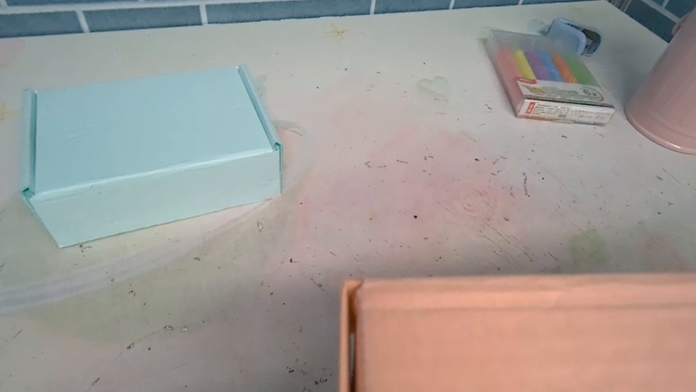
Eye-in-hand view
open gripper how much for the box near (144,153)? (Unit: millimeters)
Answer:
~109 mm
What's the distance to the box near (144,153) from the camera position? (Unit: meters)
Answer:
~0.258 m
